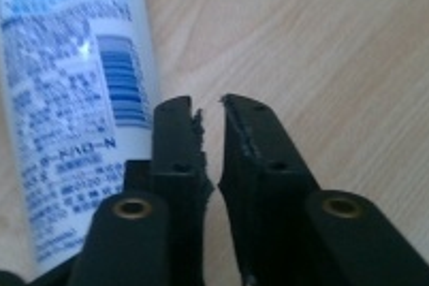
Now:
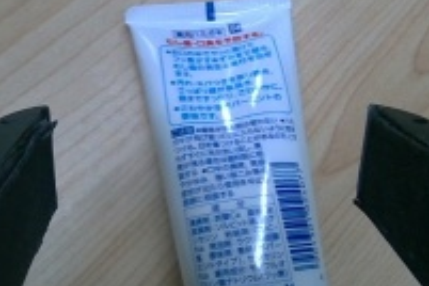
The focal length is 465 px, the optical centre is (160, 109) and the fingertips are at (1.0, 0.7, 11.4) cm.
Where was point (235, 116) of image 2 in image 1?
[67, 5]
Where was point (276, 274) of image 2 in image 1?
[95, 130]
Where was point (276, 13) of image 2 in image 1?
out of view
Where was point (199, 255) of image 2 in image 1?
[20, 128]
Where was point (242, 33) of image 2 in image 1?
out of view
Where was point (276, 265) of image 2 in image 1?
[95, 123]
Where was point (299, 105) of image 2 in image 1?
out of view
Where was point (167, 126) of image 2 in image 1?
out of view
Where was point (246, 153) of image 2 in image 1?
[73, 31]
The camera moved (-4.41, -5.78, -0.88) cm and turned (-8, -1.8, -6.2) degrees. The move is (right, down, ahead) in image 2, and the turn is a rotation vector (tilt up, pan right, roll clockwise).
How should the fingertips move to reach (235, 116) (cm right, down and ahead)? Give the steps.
Same point in image 1: (67, 5)
Lens distortion: small
Corrected for the turn = (67, 5) rotated by (8, 1.8, 6.2) degrees = (94, -74)
Disparity in y = -74 - 116 = -190 px
Pixels from centre = -74 - 109 = -183 px
Depth = (focal length · move down - pixels from centre · move ahead) / disparity = (465 · (-5.78) - (-183) · (-0.88)) / (-190) = (-2687.7 - 161.04) / (-190) = -2848.74 / (-190) = 15.0 cm
Right of the camera = (x - centre x) · depth / focal length = (235 - 160) · 15.0 / 465 = 2.4 cm
Down from the camera = (y - centre y) · depth / focal length = (116 - 109) · 15.0 / 465 = 0.2 cm
From the fingertips = (right, down, depth) - fingertips = (2.4, 0.2, 15.0) - (1.0, 0.7, 11.4) = (1.4, -0.5, 3.6) cm
Is that point where the fingertips would close? no
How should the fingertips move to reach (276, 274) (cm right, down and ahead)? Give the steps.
Same point in image 1: (95, 130)
Lens distortion: small
Corrected for the turn = (95, 130) rotated by (8, 1.8, 6.2) degrees = (111, 59)
Disparity in y = 59 - 274 = -215 px
Pixels from centre = 59 - 109 = -50 px
Depth = (focal length · move down - pixels from centre · move ahead) / disparity = (465 · (-5.78) - (-50) · (-0.88)) / (-215) = (-2687.7 - 44) / (-215) = -2731.7 / (-215) = 12.7 cm
Right of the camera = (x - centre x) · depth / focal length = (276 - 160) · 12.7 / 465 = 3.2 cm
Down from the camera = (y - centre y) · depth / focal length = (274 - 109) · 12.7 / 465 = 4.5 cm
From the fingertips = (right, down, depth) - fingertips = (3.2, 4.5, 12.7) - (1.0, 0.7, 11.4) = (2.2, 3.8, 1.3) cm
Is that point where the fingertips would close? no
